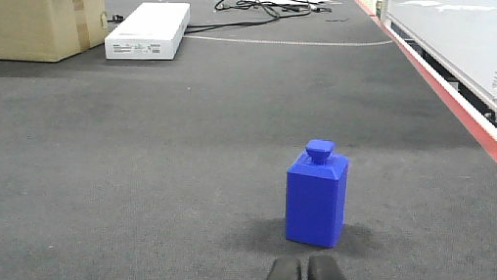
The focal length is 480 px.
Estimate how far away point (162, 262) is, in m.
0.406
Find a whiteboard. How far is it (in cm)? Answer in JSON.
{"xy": [463, 4], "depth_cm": 94.0}
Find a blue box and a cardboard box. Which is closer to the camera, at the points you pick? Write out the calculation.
Blue box: at (317, 175), depth ≈ 40.3 cm
Cardboard box: at (37, 23), depth ≈ 97.3 cm
Comparison: 40.3 < 97.3
Closer to the camera: blue box
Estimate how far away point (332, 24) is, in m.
1.579
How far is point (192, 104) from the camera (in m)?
0.797
